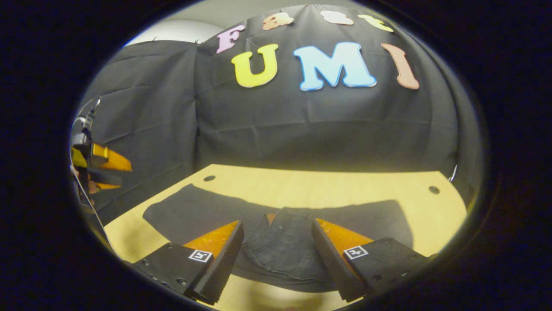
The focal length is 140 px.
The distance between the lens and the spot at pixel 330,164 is 73.0 cm.
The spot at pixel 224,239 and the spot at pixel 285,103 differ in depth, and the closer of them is the spot at pixel 224,239.
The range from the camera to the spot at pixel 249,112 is 88.3 cm.
